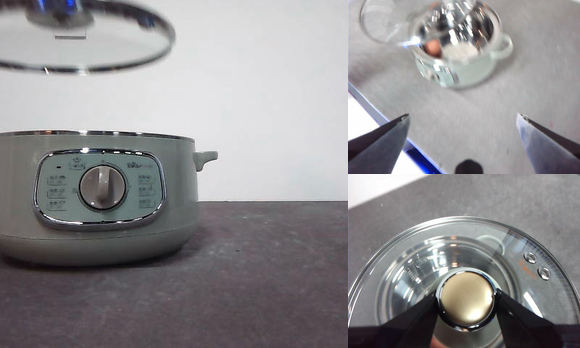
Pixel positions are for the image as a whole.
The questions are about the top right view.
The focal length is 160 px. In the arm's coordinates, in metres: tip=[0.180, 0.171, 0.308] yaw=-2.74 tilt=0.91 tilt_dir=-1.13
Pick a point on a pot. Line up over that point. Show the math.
Pot: at (464, 69)
Spot straight below the gripper: (471, 161)
Error right in the image ≈ -0.013 m
Error up in the image ≈ 0.184 m
Image right, in the arm's axes = (cos(yaw), sin(yaw)) = (cos(-2.74), sin(-2.74)) = (-0.920, -0.391)
Image up, in the arm's axes = (-sin(yaw), cos(yaw)) = (0.391, -0.920)
Move = error right × image right + error up × image up = -0.013 × (-0.920, -0.391) + 0.184 × (0.391, -0.920) = (0.084, -0.164) m
Target = tip + move = (0.180, 0.171) + (0.084, -0.164) = (0.264, 0.007) m
Length of the move = √(0.084² + (-0.164)²) = 0.184 m
Lined up already (within 0.02 m)? 0.184 ≥ 0.02, so no
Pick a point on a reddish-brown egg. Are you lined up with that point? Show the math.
Reddish-brown egg: at (433, 47)
Spot straight below the gripper: (471, 161)
Error right in the image ≈ -0.099 m
Error up in the image ≈ 0.279 m
Image right, in the arm's axes = (cos(yaw), sin(yaw)) = (cos(-2.74), sin(-2.74)) = (-0.920, -0.391)
Image up, in the arm's axes = (-sin(yaw), cos(yaw)) = (0.391, -0.920)
Move = error right × image right + error up × image up = -0.099 × (-0.920, -0.391) + 0.279 × (0.391, -0.920) = (0.200, -0.218) m
Target = tip + move = (0.180, 0.171) + (0.200, -0.218) = (0.380, -0.047) m
Length of the move = √(0.200² + (-0.218)²) = 0.296 m
Lined up (within 0.02 m)? 0.296 ≥ 0.02, so no
